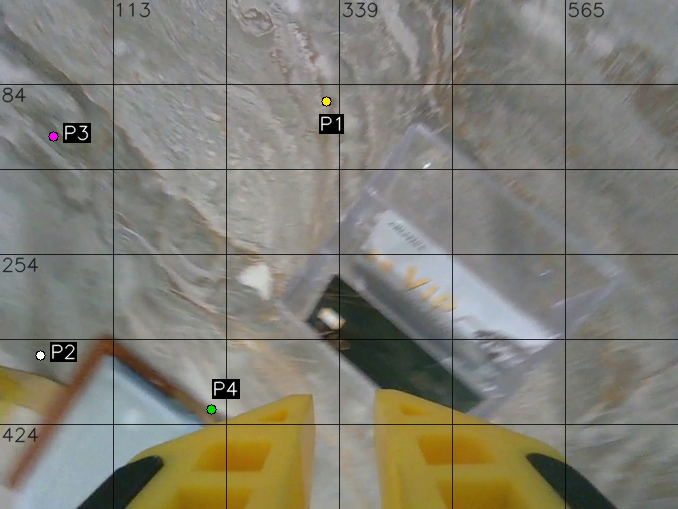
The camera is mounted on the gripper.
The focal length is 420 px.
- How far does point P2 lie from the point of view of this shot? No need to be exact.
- 25cm
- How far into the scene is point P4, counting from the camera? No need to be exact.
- 24cm
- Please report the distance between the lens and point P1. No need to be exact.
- 25cm
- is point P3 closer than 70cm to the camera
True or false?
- true
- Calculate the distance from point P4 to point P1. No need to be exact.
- 19cm
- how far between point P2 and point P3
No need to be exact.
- 14cm
